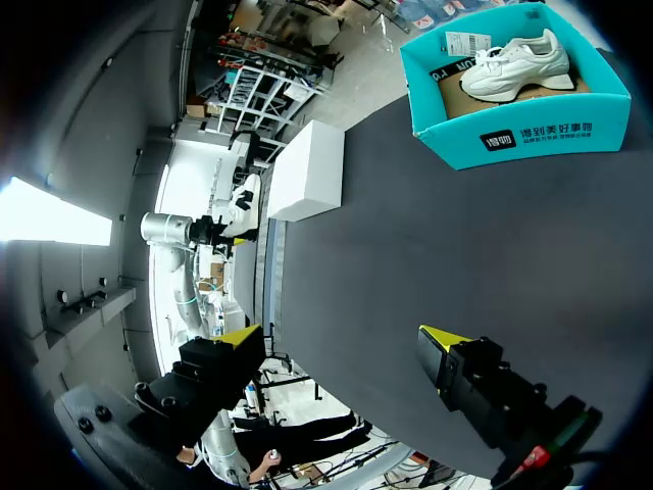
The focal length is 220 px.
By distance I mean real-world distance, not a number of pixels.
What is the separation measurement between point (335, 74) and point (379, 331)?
3.60 metres

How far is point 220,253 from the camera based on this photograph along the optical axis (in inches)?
148.81

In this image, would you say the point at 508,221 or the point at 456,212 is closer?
the point at 508,221

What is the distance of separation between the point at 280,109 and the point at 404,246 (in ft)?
15.10

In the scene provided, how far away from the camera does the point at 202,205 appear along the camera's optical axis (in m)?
3.88

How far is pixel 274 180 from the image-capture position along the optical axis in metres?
0.90

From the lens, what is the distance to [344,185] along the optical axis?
70.4 centimetres

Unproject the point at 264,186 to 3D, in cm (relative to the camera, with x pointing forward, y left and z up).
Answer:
(163.3, 63.5, 53.7)

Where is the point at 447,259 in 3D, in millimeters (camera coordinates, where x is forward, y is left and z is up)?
(396, -213, -17)

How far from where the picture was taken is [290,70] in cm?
236.6

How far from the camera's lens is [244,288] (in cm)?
190.7

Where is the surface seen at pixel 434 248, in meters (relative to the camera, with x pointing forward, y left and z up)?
(0.423, -0.195, 0.006)

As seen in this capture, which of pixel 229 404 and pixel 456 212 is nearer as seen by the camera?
pixel 229 404

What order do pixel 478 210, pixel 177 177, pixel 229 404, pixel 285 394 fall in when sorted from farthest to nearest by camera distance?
pixel 177 177, pixel 285 394, pixel 478 210, pixel 229 404

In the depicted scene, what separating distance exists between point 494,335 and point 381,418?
0.40m

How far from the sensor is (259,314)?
1.43m

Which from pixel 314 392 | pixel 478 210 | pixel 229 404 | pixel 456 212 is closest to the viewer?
pixel 229 404

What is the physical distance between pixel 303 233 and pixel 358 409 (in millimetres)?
725

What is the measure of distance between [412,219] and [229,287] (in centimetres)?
444.5

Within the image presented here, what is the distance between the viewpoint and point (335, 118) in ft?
7.67

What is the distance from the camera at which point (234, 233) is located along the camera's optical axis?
2.052 feet

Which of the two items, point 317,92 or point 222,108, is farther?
point 222,108

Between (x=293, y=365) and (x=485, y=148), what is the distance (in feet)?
8.20
